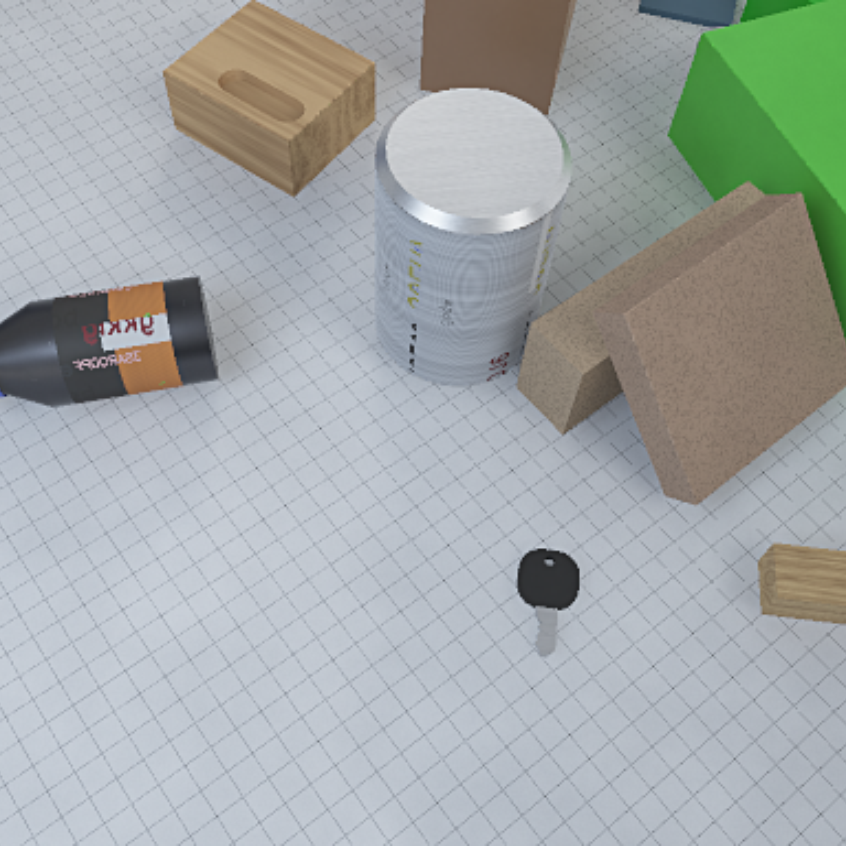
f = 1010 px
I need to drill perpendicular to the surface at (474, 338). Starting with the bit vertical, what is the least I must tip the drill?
Approx. 90 deg.
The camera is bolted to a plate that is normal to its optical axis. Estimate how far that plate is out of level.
Approx. 30 deg.
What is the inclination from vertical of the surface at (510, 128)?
Approx. 90 deg.
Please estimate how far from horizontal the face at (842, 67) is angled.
Approx. 0 deg.
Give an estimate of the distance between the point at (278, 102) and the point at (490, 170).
Approx. 169 millimeters.
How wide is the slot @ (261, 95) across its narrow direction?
Approx. 17 millimeters.
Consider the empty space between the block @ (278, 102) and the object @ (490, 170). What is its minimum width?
Approx. 72 millimeters.
